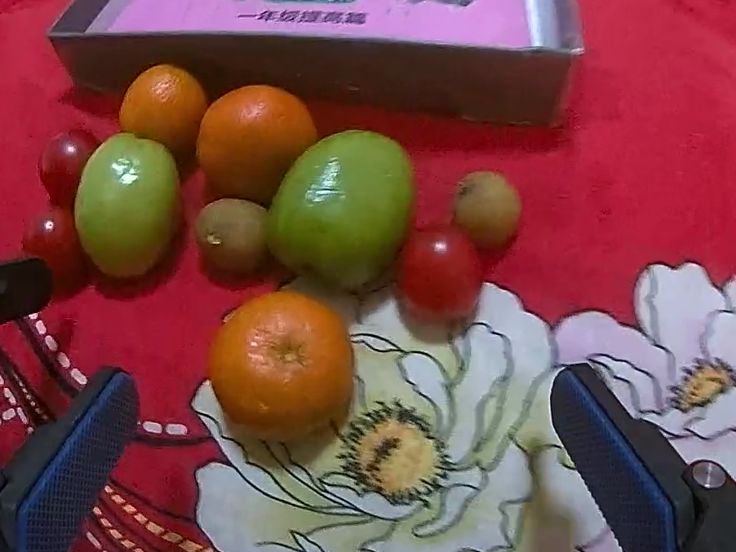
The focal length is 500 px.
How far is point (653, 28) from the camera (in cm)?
20.1
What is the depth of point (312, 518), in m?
0.128
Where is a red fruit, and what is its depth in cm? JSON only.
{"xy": [441, 274], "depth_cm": 14.1}
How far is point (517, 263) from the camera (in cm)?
15.3
